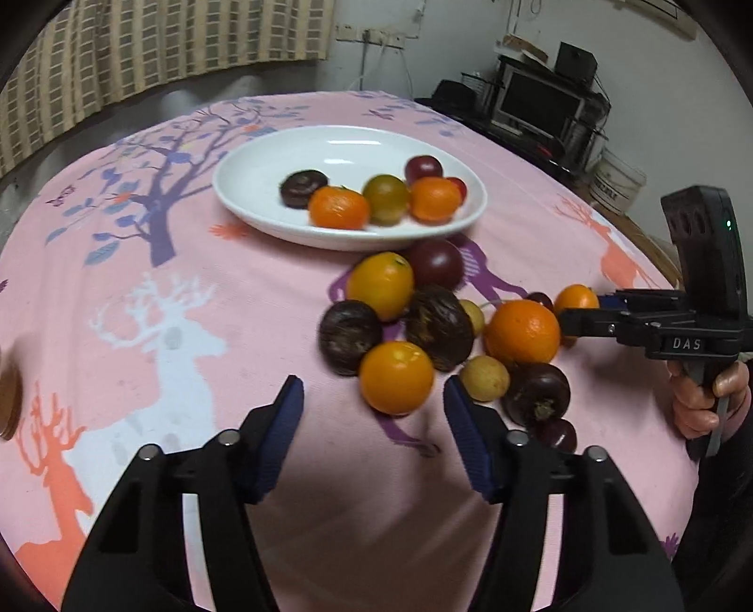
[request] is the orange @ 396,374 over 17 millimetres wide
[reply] yes
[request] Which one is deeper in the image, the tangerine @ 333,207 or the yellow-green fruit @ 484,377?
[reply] tangerine
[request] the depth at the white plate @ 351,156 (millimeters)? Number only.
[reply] 312
